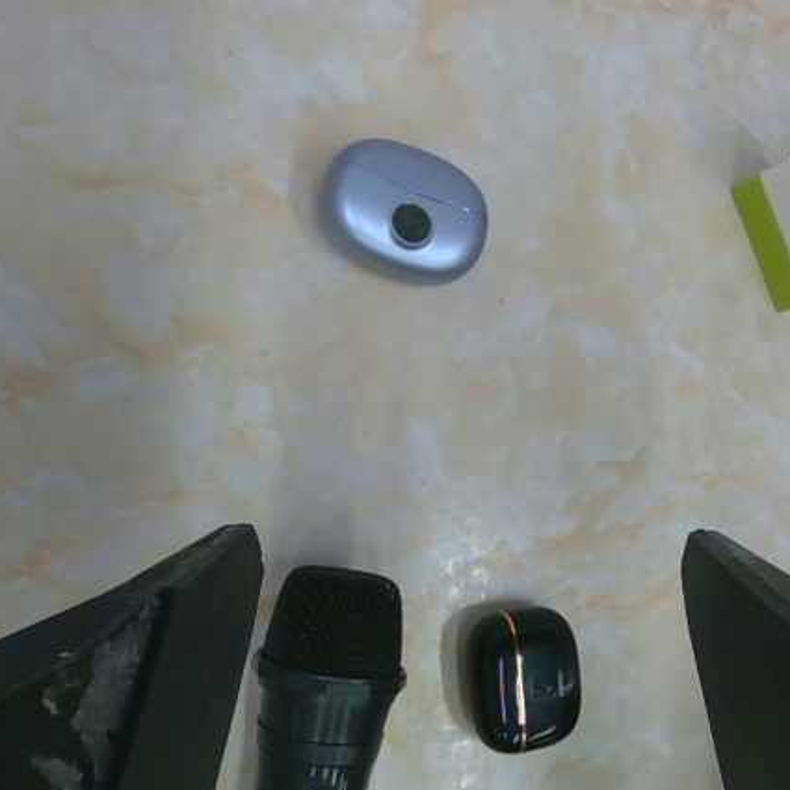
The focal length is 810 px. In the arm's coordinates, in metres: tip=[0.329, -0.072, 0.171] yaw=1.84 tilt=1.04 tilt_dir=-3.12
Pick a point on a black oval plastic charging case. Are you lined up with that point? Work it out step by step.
Black oval plastic charging case: pixel (525, 686)
Spot straight below the gripper: (298, 545)
Gap right in the image ≈ 0.079 m
Gap up in the image ≈ -0.051 m
Image right, in the arm's axes = (cos(yaw), sin(yaw)) = (cos(1.84), sin(1.84)) = (-0.266, 0.964)
Image up, in the arm's axes = (-sin(yaw), cos(yaw)) = (-0.964, -0.266)
Move = gap right × image right + gap up × image up = 0.079 × (-0.266, 0.964) + (-0.051) × (-0.964, -0.266) = (0.028, 0.090) m
Goal = tip + move = (0.329, -0.072) + (0.028, 0.090) = (0.357, 0.018) m
Distance to move = √(0.028² + 0.090²) = 0.094 m
Lined up (within 0.02 m)? 0.094 ≥ 0.02, so no
